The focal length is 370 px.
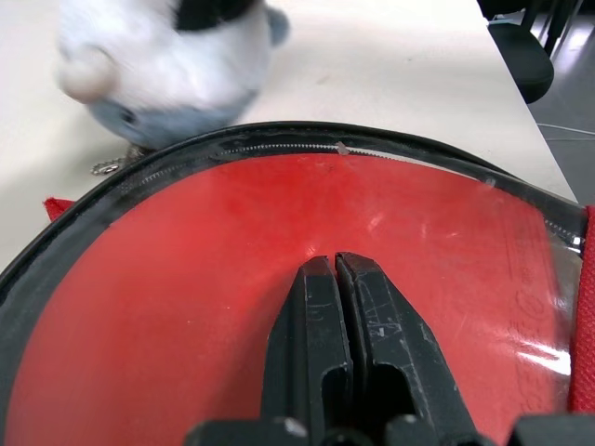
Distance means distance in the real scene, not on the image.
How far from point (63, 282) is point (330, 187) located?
9.3cm

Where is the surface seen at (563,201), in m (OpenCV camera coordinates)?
(0.095, -0.009, 0.130)

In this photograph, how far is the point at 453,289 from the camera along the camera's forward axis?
10.9cm

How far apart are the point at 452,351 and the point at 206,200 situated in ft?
0.301

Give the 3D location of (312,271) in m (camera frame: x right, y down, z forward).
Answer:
(0.003, 0.011, 0.087)

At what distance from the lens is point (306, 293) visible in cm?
7.6

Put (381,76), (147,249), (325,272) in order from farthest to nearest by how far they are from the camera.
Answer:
1. (381,76)
2. (147,249)
3. (325,272)

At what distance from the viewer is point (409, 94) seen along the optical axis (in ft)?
0.707

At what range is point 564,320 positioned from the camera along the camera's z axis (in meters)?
0.102

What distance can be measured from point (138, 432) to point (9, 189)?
131 millimetres

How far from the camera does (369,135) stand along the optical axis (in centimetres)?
15.2

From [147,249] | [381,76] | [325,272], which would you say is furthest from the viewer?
[381,76]

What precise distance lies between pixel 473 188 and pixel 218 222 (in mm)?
94

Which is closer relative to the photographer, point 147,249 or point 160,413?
point 160,413

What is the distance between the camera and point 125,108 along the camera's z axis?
0.142 meters

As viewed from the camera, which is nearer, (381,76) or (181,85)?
(181,85)

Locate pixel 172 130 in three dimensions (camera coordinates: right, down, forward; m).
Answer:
(-0.054, -0.040, 0.155)

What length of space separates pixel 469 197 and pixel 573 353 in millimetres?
59

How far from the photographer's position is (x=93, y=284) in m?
0.108

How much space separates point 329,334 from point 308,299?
1.0cm

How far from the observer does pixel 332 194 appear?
13.4 cm

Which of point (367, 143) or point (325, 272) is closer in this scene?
point (325, 272)

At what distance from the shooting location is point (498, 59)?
0.247 m
